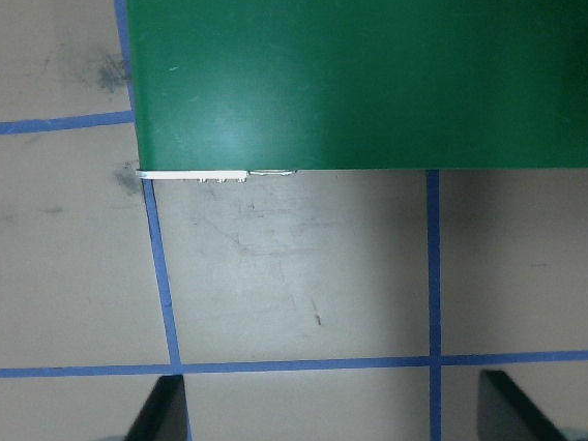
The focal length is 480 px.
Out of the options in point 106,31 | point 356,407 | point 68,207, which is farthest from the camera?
point 356,407

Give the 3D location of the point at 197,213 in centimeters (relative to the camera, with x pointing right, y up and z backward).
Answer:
(-8.4, 0.6, -41.7)

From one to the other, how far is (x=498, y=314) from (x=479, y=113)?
195mm

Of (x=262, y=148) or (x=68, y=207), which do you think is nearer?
(x=262, y=148)

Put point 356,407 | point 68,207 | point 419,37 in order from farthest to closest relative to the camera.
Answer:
point 356,407 > point 68,207 > point 419,37

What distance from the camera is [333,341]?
43.8 centimetres

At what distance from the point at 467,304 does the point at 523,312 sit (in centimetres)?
4.8

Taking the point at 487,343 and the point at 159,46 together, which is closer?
the point at 159,46

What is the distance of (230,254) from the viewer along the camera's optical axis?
16.71 inches

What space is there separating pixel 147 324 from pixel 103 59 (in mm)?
237

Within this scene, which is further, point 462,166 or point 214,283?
point 214,283

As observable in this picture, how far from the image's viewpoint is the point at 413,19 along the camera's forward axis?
304mm

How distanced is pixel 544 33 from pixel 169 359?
1.327ft

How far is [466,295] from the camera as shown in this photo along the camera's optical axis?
0.418 metres

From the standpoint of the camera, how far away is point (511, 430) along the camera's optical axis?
12.3cm

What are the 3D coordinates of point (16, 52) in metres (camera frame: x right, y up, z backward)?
(-0.231, 0.140, -0.393)

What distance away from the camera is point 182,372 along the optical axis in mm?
458

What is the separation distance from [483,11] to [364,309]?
0.831ft

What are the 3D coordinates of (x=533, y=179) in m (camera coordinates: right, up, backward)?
(0.195, 0.033, -0.389)

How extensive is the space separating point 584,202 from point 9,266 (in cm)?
50.7

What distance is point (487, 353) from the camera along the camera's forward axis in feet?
1.414

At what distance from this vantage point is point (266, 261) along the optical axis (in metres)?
0.424

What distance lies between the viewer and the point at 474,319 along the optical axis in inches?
16.66
